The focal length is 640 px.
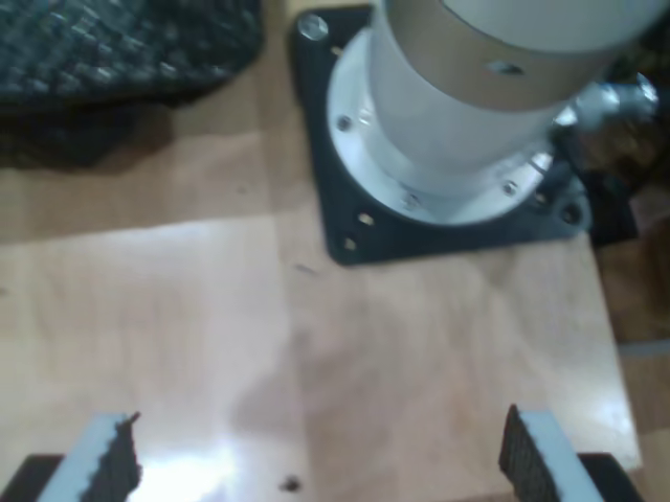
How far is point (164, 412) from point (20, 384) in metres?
0.073

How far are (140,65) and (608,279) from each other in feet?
3.388

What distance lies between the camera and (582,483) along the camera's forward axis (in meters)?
0.101

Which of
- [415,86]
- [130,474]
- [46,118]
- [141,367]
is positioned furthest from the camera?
[141,367]

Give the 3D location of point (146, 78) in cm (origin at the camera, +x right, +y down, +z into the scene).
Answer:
(-7.5, -7.0, 25.5)

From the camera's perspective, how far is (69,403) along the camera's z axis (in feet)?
1.050

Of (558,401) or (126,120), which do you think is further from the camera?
(558,401)

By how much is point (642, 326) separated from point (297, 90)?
0.954 meters

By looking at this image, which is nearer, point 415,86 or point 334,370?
point 415,86

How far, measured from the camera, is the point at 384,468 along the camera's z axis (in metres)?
0.324

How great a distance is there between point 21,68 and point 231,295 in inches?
5.62

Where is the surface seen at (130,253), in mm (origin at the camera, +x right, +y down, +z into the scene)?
(-108, -1, 335)

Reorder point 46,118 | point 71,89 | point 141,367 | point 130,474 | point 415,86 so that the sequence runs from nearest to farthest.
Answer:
1. point 130,474
2. point 415,86
3. point 71,89
4. point 46,118
5. point 141,367

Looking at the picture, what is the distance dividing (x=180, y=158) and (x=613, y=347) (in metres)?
0.254

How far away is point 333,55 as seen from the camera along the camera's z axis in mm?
357

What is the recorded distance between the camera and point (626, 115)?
319 mm

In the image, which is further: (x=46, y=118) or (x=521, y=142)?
(x=46, y=118)

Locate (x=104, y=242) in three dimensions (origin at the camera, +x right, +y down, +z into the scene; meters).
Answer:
(-0.121, -0.007, 0.335)

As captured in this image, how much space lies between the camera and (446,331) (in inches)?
13.38

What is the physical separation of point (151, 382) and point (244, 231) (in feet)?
0.296

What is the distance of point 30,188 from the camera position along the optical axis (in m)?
0.338

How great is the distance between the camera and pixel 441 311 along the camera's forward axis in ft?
1.121

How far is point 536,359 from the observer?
340mm
